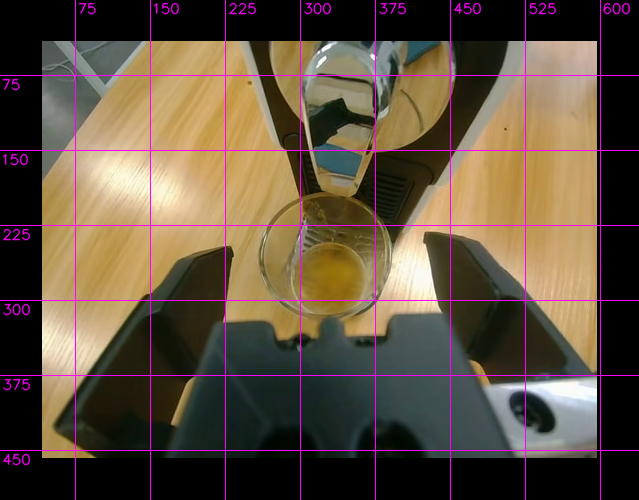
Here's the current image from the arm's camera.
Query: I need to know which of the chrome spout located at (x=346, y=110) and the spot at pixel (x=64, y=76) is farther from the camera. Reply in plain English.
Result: My answer is the spot at pixel (x=64, y=76).
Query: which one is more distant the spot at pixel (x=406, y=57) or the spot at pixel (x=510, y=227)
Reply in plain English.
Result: The spot at pixel (x=510, y=227) is the farther one.
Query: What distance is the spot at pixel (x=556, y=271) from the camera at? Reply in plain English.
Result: Approximately 239 mm.
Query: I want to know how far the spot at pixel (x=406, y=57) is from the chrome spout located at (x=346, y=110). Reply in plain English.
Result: Straight line: 23 mm.
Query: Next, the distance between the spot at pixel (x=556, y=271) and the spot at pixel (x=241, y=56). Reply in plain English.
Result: It's about 442 mm.
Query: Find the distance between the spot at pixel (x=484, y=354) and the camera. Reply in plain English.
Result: Its depth is about 85 mm.
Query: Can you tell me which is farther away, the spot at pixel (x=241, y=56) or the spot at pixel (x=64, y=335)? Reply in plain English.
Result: The spot at pixel (x=241, y=56), by depth.
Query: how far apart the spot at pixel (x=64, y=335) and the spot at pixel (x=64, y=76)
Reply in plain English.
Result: Estimated: 2164 mm.
